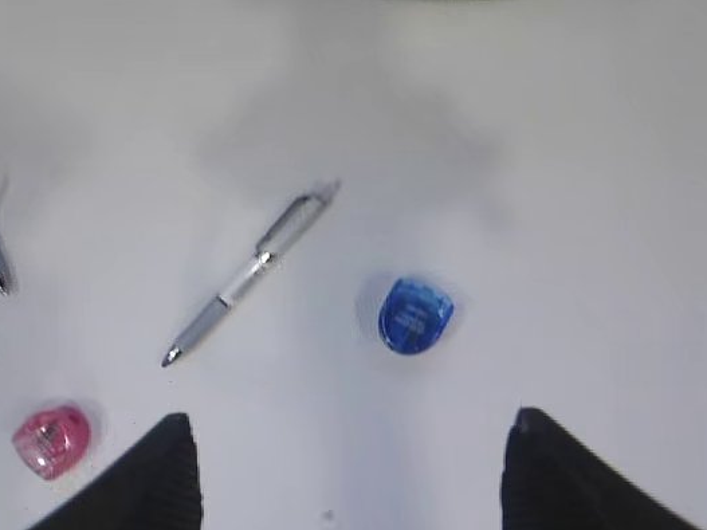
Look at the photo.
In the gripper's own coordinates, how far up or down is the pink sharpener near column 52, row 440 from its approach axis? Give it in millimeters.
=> down by 169 millimeters
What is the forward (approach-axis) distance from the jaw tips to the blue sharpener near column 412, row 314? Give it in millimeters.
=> approximately 219 millimeters
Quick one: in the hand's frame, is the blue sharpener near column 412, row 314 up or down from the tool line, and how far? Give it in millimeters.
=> down by 86 millimeters
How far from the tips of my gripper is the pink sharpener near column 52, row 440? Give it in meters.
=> approximately 0.328 meters
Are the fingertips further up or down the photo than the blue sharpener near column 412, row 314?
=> down
